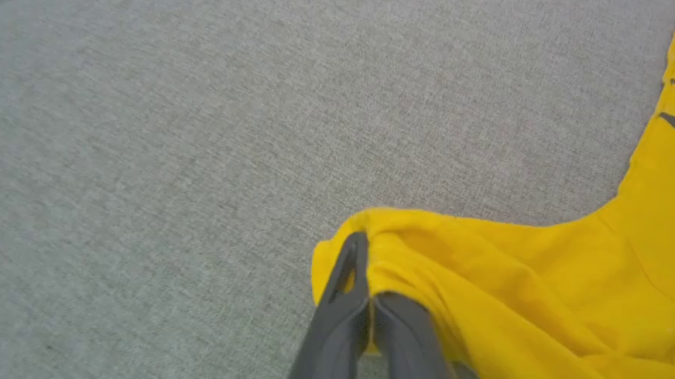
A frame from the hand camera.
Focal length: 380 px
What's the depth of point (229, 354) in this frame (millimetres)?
116 millimetres
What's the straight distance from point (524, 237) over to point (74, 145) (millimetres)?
160 millimetres
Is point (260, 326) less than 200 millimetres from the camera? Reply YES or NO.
YES
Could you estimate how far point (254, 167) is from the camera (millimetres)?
141 millimetres
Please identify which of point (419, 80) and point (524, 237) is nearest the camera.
point (524, 237)
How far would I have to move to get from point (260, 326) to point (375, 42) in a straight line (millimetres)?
126 millimetres
